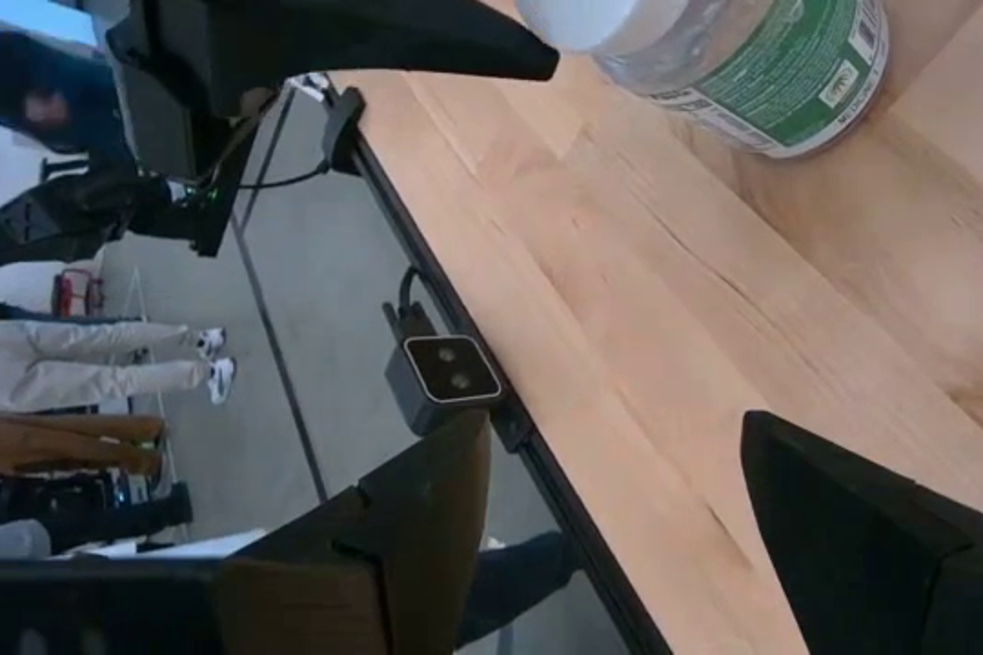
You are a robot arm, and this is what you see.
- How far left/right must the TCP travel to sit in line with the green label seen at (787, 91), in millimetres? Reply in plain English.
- Taken left-right from the claw, the green label seen at (787, 91) is located 52 mm to the right.
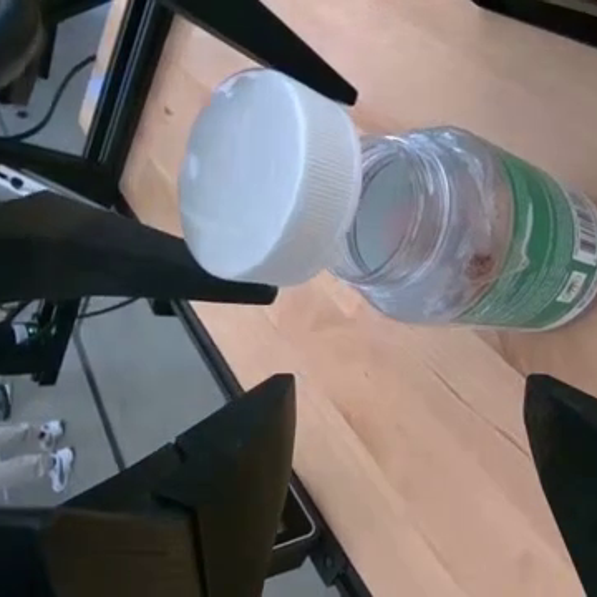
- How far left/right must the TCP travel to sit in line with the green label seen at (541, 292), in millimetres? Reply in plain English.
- Taken left-right from the claw, the green label seen at (541, 292) is located 48 mm to the right.
